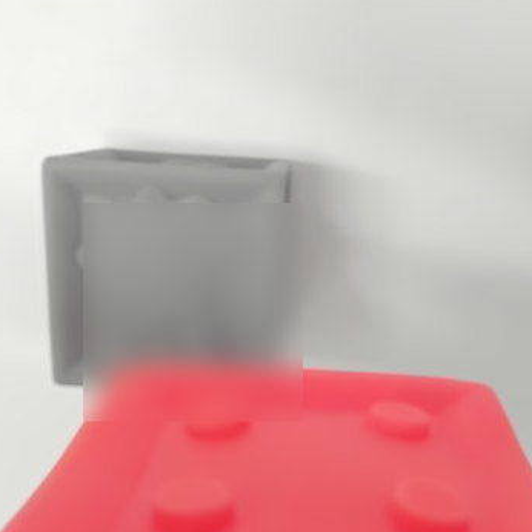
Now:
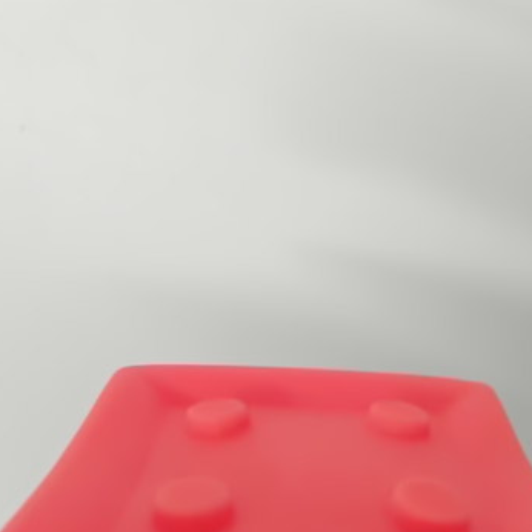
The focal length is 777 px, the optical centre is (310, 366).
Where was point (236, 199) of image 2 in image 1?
out of view
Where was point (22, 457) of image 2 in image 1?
out of view
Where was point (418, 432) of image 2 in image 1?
moved
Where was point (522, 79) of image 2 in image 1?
out of view
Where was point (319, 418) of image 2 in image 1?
moved
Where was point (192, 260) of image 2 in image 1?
out of view
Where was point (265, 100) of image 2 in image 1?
out of view
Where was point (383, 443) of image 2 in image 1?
moved
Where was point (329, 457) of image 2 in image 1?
moved
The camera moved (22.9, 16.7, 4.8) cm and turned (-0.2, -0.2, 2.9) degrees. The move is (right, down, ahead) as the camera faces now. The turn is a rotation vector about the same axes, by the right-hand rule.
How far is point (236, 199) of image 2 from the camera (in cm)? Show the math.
Match in image 1: out of view, so can't triangulate
Depth ≈ 23.2 cm
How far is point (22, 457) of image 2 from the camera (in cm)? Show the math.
Match in image 1: out of view, so can't triangulate
Depth ≈ 25.5 cm
